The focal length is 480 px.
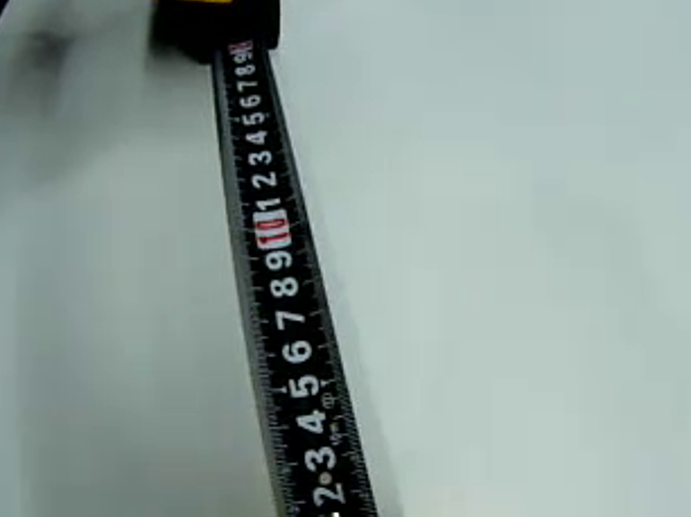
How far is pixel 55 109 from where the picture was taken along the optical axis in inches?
7.78

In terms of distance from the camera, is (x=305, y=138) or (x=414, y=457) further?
(x=305, y=138)

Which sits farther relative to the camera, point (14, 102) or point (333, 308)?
point (14, 102)

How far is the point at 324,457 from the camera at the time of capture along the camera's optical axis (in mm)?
109

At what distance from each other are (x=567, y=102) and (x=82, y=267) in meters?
0.21

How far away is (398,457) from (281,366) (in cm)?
4.5

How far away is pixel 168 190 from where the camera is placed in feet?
0.56

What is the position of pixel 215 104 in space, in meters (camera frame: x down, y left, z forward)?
(-0.059, 0.049, 0.171)

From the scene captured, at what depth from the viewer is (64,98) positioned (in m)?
0.20

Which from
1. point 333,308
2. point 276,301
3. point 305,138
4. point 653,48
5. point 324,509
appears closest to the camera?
point 324,509

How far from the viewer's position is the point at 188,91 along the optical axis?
7.61 inches

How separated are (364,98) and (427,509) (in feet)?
0.49

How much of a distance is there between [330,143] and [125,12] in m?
0.16

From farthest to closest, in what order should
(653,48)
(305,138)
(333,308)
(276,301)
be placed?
1. (653,48)
2. (305,138)
3. (333,308)
4. (276,301)

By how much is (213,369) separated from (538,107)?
0.530 ft

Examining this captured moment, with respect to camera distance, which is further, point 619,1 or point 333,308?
point 619,1

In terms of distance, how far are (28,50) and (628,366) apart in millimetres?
340

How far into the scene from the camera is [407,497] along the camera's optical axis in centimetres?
12.5

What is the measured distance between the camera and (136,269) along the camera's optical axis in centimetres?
15.9

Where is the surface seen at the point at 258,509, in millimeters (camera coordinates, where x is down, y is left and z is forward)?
(73, 26, 125)

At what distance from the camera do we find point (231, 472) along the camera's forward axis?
130 mm

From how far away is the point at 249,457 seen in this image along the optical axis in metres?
0.13

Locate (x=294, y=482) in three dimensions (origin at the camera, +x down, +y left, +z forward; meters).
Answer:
(0.054, 0.013, 0.107)
